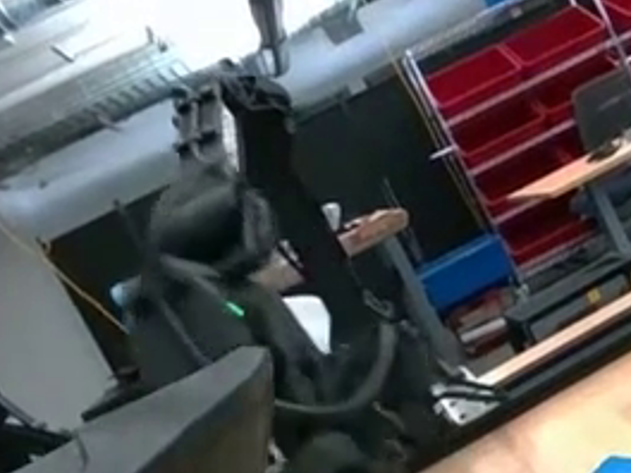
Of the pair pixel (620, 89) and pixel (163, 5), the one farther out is pixel (163, 5).
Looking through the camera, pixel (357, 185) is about 467 cm away.
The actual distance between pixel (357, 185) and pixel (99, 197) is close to 160 cm.
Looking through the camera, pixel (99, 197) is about 498 cm away.
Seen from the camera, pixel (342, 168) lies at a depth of 469 cm.
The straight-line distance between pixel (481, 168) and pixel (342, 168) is 85 cm.
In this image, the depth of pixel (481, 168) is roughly 434 cm.
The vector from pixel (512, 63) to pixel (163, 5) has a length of 206 cm.
